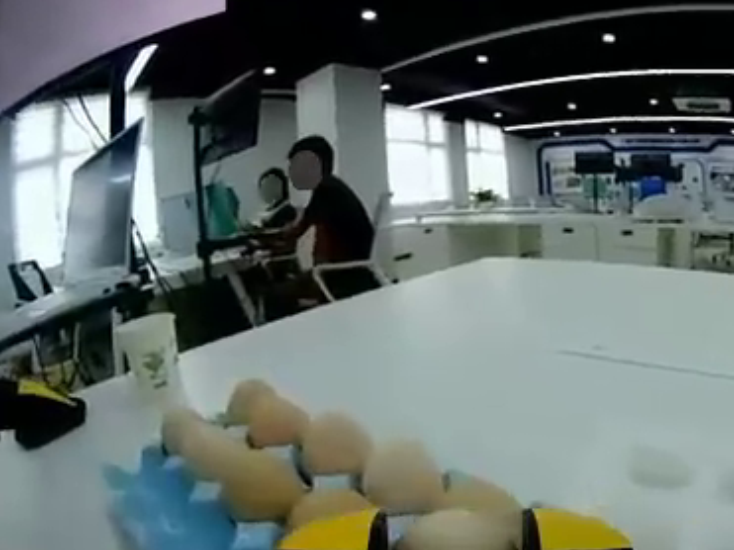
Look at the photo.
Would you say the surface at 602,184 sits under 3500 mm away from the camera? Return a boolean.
False
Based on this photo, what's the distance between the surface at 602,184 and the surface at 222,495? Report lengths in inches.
231.1 in
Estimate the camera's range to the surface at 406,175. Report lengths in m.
5.707 m
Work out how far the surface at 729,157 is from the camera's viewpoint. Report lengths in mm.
4022 mm
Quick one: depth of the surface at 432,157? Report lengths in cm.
585.1 cm
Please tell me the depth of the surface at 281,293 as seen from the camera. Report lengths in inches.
84.7 in
